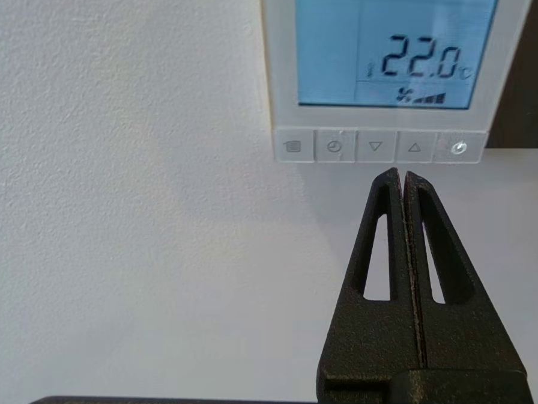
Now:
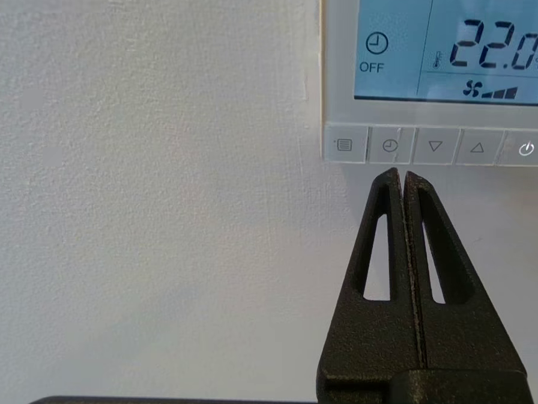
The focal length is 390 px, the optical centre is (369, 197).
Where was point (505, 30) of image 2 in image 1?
[428, 44]
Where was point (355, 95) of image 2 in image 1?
[299, 102]
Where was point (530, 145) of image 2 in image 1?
[462, 144]
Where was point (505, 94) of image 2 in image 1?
[434, 100]
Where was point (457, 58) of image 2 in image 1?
[387, 69]
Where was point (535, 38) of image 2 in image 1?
[455, 50]
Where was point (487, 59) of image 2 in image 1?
[414, 69]
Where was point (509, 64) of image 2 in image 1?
[435, 73]
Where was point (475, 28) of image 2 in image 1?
[401, 43]
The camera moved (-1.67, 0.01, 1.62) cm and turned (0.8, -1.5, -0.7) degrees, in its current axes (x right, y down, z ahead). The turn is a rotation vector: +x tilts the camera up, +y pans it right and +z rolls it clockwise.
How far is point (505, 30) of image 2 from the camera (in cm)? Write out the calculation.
Same point in image 1: (428, 44)
Lens distortion: small
With the camera's turn undone = (428, 44) rotated by (-0.8, 1.5, 0.7) degrees = (440, 50)
Parallax in x = 440 - 505 = -65 px
Pixels from centre = 440 - 369 = 71 px
Depth = (focal length * move right - pixels from centre * move ahead) / parallax = (390 * (-1.67) - 71 * 1.62) / (-65) = (-651.3 - 115.02) / (-65) = -766.32 / (-65) = 11.8 cm
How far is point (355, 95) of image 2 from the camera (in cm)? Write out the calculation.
Same point in image 1: (299, 102)
Lens distortion: small
With the camera's turn undone = (299, 102) rotated by (-0.8, 1.5, 0.7) degrees = (311, 107)
Parallax in x = 311 - 355 = -44 px
Pixels from centre = 311 - 369 = -58 px
Depth = (focal length * move right - pixels from centre * move ahead) / parallax = (390 * (-1.67) - (-58) * 1.62) / (-44) = (-651.3 - (-93.96)) / (-44) = -557.34 / (-44) = 12.7 cm
